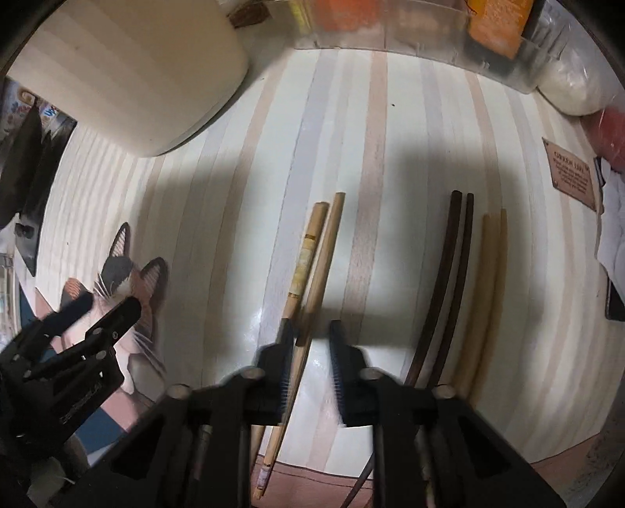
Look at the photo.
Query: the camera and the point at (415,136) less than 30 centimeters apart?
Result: yep
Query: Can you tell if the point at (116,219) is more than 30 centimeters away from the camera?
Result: nope
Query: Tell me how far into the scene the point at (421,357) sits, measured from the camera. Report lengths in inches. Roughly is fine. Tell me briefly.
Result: Relative to the camera, the point at (421,357) sits at a depth of 5 inches.
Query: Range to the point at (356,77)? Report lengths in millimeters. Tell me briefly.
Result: The point at (356,77) appears at a camera distance of 137 millimeters.
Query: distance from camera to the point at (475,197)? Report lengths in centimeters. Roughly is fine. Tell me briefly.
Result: The distance between the lens and the point at (475,197) is 12 centimeters.
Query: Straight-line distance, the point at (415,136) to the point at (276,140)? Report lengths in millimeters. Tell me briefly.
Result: Measured point to point, the point at (415,136) and the point at (276,140) are 91 millimeters apart.
